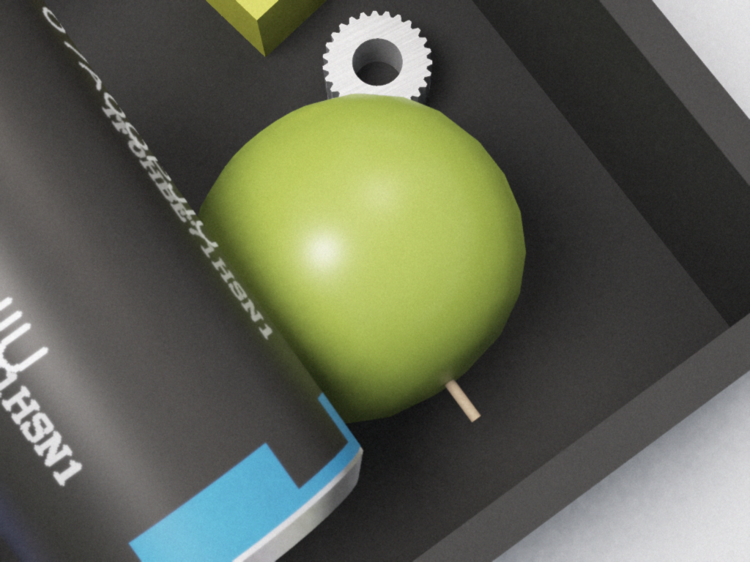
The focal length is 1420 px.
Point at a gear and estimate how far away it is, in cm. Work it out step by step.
Location: (381, 47)
Opposite edges: (325, 53), (430, 60)
Apparent size = √((430 − 325)² + (60 − 53)²) = 105 px
True size ≈ 2.7 cm
Depth = focal length × true size ÷ apparent size = 1420 × 2.7 ÷ 105 = 36.5 cm
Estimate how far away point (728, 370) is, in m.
0.285
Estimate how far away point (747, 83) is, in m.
0.376
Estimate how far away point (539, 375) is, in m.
0.357
